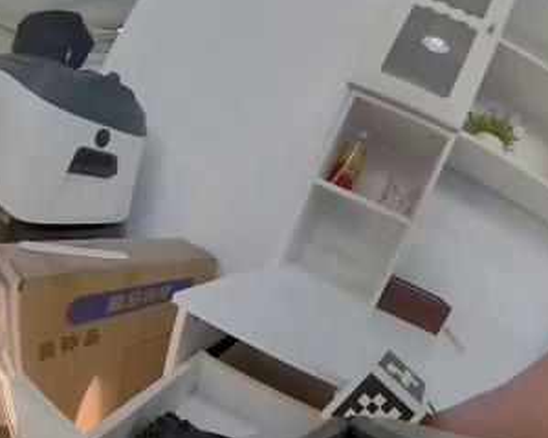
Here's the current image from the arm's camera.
- point [252, 204] camera distance: 997 mm
- point [288, 90] / point [252, 204] distance: 425 mm
- farther from lens, point [288, 90] or point [358, 303]: Point [288, 90]
